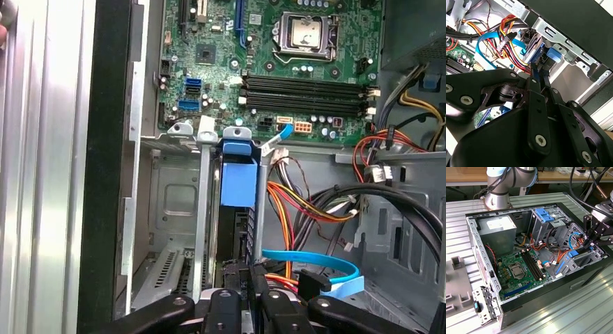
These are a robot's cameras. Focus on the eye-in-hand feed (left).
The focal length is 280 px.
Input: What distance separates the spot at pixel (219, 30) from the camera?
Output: 30.7 cm.
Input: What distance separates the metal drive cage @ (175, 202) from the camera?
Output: 32.5 cm.
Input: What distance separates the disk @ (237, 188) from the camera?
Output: 17.0 cm.
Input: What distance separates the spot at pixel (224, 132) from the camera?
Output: 16.7 cm.
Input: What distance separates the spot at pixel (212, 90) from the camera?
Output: 30.9 cm.
